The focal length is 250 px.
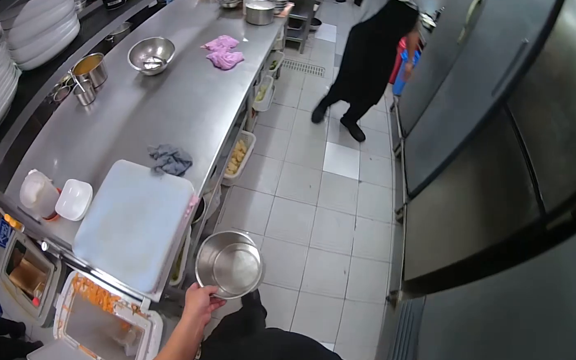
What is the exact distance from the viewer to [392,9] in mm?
1165

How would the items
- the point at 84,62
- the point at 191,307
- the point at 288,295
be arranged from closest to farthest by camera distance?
the point at 191,307, the point at 84,62, the point at 288,295

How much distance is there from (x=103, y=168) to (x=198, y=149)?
1.335 feet

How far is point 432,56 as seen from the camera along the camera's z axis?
5.371ft

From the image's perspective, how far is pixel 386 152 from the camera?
224.4cm

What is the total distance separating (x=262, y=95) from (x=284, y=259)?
50.42 inches

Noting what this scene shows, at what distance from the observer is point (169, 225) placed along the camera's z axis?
2.332 ft

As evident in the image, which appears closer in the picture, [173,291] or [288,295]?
[173,291]

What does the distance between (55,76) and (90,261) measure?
577 millimetres

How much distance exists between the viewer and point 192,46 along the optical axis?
1.269m

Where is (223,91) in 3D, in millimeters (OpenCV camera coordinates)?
(-294, -413, 1098)

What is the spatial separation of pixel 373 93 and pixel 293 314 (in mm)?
1760

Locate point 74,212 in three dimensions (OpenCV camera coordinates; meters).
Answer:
(-0.741, 0.119, 0.643)

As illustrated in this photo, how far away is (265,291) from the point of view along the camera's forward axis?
1460mm

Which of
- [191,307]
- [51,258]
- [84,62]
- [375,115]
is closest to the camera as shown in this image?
[191,307]

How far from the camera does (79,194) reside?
2.173 feet

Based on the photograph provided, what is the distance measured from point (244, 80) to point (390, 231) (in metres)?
1.553

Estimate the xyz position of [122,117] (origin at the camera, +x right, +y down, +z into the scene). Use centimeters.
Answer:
(-75.7, -28.7, 95.5)

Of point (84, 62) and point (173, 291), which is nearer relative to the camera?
point (173, 291)

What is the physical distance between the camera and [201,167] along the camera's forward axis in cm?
86.1

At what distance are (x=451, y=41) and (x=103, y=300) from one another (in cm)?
245.7

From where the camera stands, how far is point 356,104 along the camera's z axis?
6.723 feet

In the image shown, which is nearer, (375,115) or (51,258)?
(51,258)
